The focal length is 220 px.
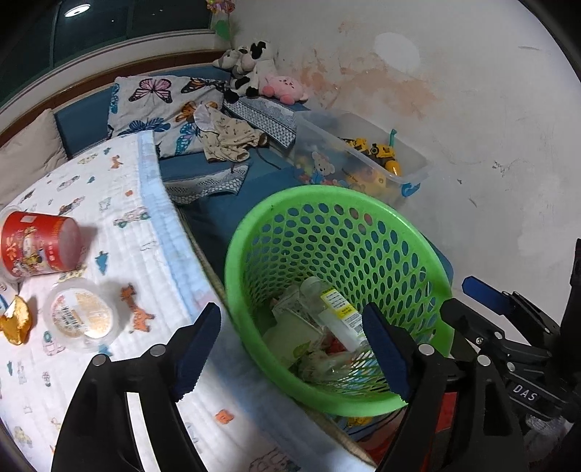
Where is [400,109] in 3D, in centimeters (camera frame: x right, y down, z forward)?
(40.2, -49.9, 62.7)

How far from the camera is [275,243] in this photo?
0.300 metres

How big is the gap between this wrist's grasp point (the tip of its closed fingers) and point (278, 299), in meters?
0.287

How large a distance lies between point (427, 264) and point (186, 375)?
11.83 inches

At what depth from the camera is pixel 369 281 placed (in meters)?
0.360

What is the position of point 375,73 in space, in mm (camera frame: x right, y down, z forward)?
(324, -657, 613)

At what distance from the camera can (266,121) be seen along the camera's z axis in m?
0.870

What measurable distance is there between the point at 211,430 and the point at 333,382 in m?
0.237

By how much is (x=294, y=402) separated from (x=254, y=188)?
2.272ft

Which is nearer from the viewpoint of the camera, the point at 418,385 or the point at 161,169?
the point at 418,385

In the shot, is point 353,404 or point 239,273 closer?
point 353,404

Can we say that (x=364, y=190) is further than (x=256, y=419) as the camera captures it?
Yes

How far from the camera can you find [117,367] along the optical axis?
0.183 ft

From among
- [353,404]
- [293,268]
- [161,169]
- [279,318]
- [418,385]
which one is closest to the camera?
[418,385]

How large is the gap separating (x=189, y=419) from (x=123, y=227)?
209 millimetres

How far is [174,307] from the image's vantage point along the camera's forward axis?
0.166m

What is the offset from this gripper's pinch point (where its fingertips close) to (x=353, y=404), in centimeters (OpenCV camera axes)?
(4.9, 8.7, 0.6)

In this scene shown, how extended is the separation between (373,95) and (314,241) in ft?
2.366

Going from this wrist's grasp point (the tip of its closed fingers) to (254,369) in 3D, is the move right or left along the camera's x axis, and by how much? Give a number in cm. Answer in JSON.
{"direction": "left", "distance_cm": 2.7}

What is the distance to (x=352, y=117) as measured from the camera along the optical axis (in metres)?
0.788

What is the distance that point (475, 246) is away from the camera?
0.612 meters

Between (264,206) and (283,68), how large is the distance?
44.01 inches

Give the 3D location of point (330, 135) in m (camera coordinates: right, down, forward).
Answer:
(0.116, -0.320, 0.578)

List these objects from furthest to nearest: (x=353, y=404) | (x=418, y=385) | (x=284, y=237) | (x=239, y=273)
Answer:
(x=284, y=237)
(x=239, y=273)
(x=353, y=404)
(x=418, y=385)

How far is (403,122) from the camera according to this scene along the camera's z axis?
64.4cm

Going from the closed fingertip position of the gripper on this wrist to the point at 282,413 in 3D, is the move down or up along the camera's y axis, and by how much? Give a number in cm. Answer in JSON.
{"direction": "down", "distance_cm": 8.7}

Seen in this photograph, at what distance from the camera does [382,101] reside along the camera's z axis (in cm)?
66.4
